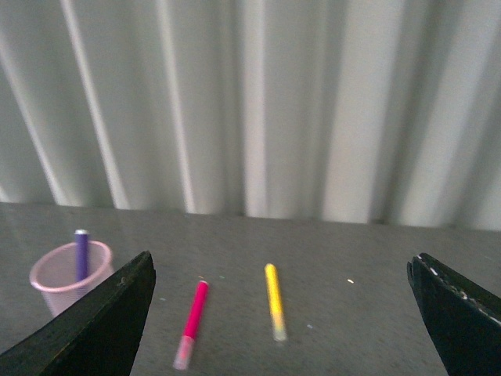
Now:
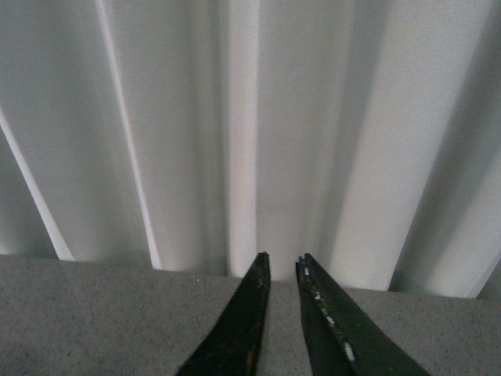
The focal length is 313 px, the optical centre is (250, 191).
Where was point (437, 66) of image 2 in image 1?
[383, 47]
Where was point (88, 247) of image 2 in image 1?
[140, 194]
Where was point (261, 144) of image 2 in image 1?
[271, 104]
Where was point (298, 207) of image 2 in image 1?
[298, 154]
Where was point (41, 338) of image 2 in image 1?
[113, 248]
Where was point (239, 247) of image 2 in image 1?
[255, 188]
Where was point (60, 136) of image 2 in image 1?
[130, 105]
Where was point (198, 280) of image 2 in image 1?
[223, 218]
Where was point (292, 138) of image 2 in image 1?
[292, 100]
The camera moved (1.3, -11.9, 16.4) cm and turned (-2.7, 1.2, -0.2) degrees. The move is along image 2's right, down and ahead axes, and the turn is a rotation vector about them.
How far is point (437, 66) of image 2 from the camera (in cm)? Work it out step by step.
Match in image 1: (383, 47)
Lens distortion: small
Without the rotation = (383, 47) rotated by (2.7, -1.2, 0.2) degrees = (379, 31)
Shift in x = 379 - 437 = -58 px
Pixels from centre = 379 - 250 = 129 px
Depth = (focal length × move right - pixels from centre × move ahead) / shift = (313 × 1.3 - 129 × 16.4) / (-58) = (406.9 - 2115.6) / (-58) = -1708.7 / (-58) = 29.5 cm
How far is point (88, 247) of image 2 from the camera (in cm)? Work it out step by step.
Match in image 1: (140, 194)
Lens distortion: small
Without the rotation = (140, 194) rotated by (2.7, -1.2, 0.2) degrees = (133, 179)
Shift in y = 179 - 247 = -68 px
Pixels from centre = 179 - 191 = -12 px
Depth = (focal length × move down - pixels from centre × move ahead) / shift = (313 × (-11.9) - (-12) × 16.4) / (-68) = (-3724.7 - (-196.8)) / (-68) = -3527.9 / (-68) = 51.9 cm
